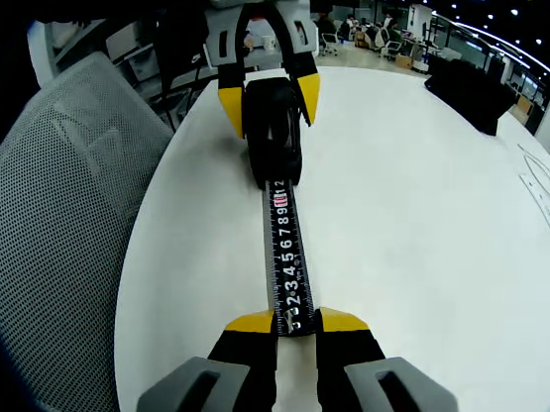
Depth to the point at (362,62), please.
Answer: 2864 millimeters
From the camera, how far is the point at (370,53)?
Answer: 3394 millimeters
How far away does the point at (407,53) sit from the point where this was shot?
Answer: 2849 millimeters
